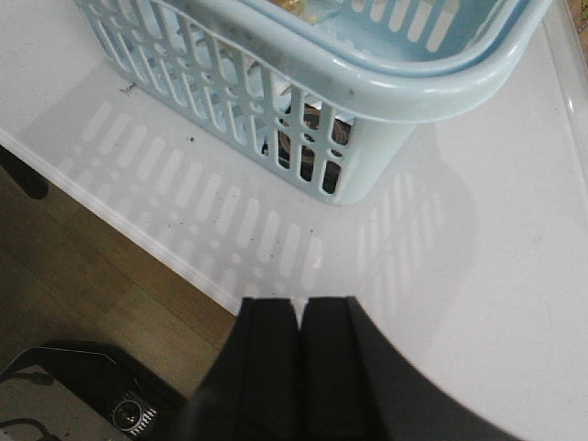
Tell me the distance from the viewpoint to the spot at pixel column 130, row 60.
34.7 cm.
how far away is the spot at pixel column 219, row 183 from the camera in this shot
About 36.5 cm.
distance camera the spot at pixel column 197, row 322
About 111.9 cm from the camera.
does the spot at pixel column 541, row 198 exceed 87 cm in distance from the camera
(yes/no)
No
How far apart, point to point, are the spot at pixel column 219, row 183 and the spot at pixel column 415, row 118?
Just about 20.9 cm.
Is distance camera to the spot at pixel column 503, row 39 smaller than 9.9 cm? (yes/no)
No
